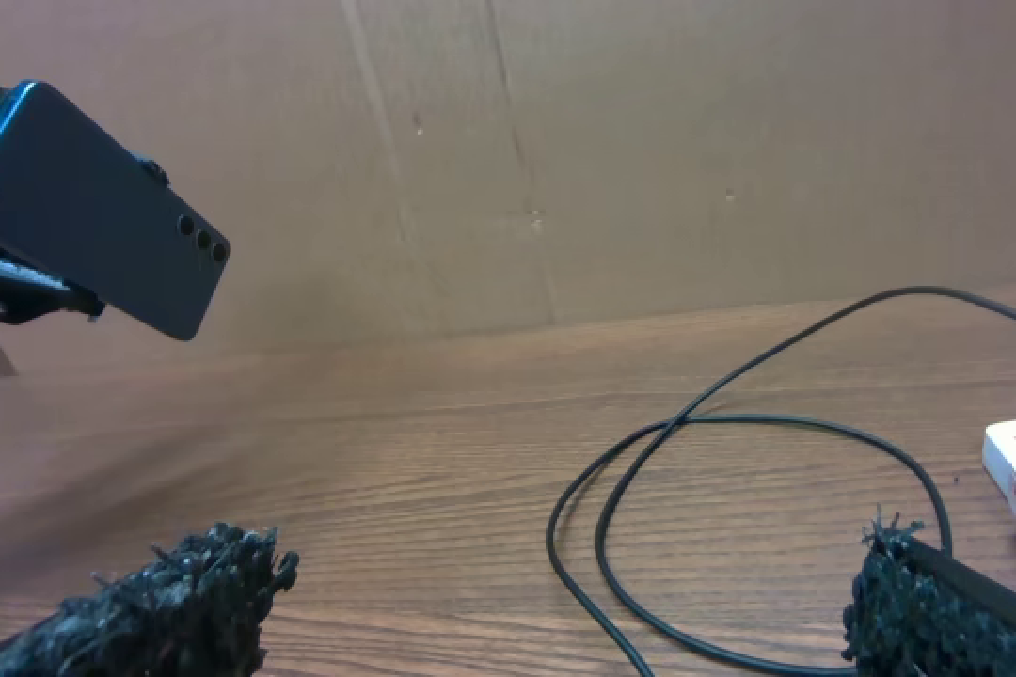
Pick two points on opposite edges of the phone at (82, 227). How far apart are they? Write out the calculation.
Physical size ≈ 7.5 cm
Endpoints: (60, 278), (118, 146)
Size in pixels = √((118 − 60)² + (278 − 146)²) = 144 px
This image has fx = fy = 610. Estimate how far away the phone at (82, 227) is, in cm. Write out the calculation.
Distance from the camera = focal length × physical size ÷ size in pixels = 610 × 7.5 ÷ 144 = 31.8 cm
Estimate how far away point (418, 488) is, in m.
0.448
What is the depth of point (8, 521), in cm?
51.7
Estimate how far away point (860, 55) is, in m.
0.505
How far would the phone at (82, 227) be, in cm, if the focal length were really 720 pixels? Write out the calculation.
Distance from the camera = focal length × physical size ÷ size in pixels = 720 × 7.5 ÷ 144 = 37.5 cm
